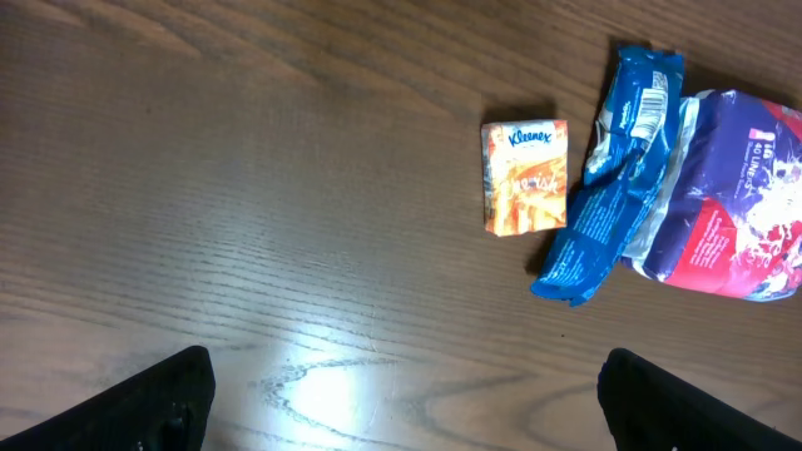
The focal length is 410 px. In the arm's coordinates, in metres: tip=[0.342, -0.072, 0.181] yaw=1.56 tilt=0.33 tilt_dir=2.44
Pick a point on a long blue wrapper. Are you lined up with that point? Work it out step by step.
Long blue wrapper: at (639, 117)
Spot straight below the gripper: (342, 220)
Gap right in the image ≈ 0.193 m
Gap up in the image ≈ 0.071 m
Image right, in the arm's axes = (cos(yaw), sin(yaw)) = (cos(1.56), sin(1.56)) = (0.011, 1.000)
Image up, in the arm's axes = (-sin(yaw), cos(yaw)) = (-1.000, 0.011)
Move = gap right * image right + gap up * image up = 0.193 * (0.011, 1.000) + 0.071 * (-1.000, 0.011) = (-0.069, 0.194) m
Goal = tip + move = (0.342, -0.072) + (-0.069, 0.194) = (0.273, 0.122) m
Distance to move = sqrt((-0.069)^2 + 0.194^2) = 0.206 m
Lined up (within 0.02 m)? 0.206 >= 0.02, so no
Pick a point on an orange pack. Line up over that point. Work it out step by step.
Orange pack: at (524, 145)
Spot straight below the gripper: (342, 220)
Gap right in the image ≈ 0.113 m
Gap up in the image ≈ 0.051 m
Image right, in the arm's axes = (cos(yaw), sin(yaw)) = (cos(1.56), sin(1.56)) = (0.011, 1.000)
Image up, in the arm's axes = (-sin(yaw), cos(yaw)) = (-1.000, 0.011)
Move = gap right * image right + gap up * image up = 0.113 * (0.011, 1.000) + 0.051 * (-1.000, 0.011) = (-0.050, 0.114) m
Goal = tip + move = (0.342, -0.072) + (-0.050, 0.114) = (0.292, 0.042) m
Distance to move = sqrt((-0.050)^2 + 0.114^2) = 0.124 m
Lined up to begin with (within 0.02 m)? 0.124 >= 0.02, so no
